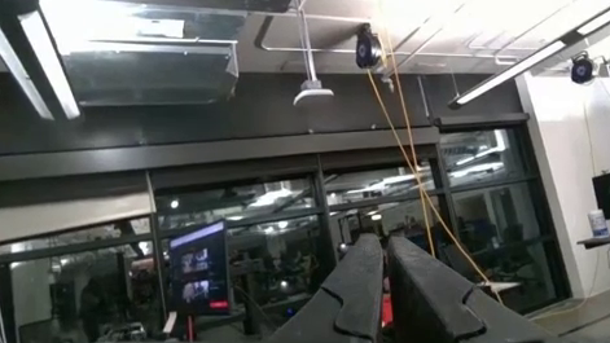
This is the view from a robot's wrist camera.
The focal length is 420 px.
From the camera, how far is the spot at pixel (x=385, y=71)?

It's 457.2 cm away.

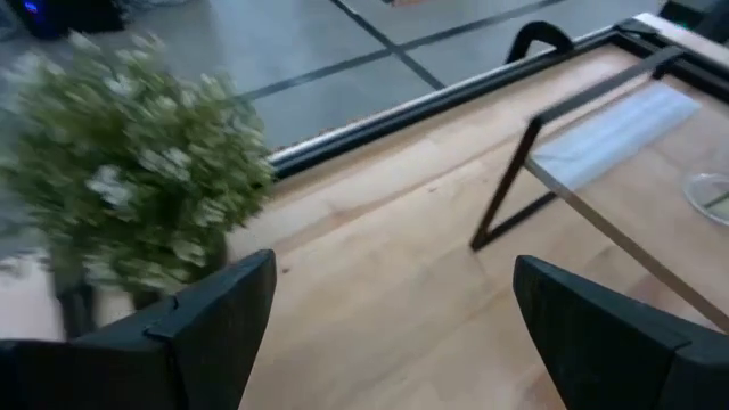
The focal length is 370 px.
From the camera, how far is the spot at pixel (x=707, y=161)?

It's 29.2 cm away.

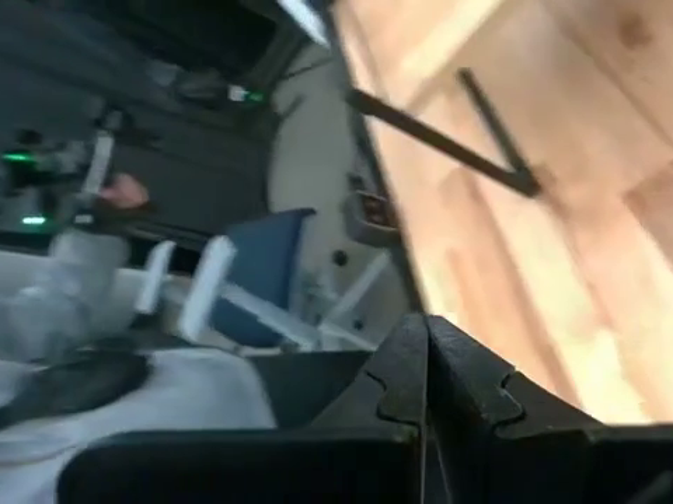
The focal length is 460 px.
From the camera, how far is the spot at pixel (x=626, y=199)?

It's 27.4 cm away.

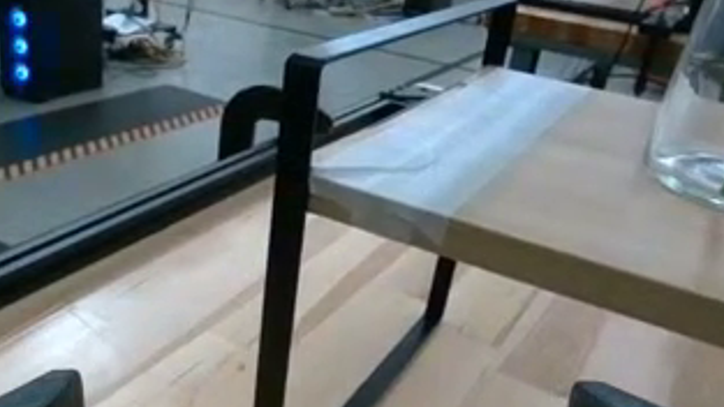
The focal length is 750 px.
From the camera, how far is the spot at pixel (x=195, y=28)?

It's 491.3 cm away.

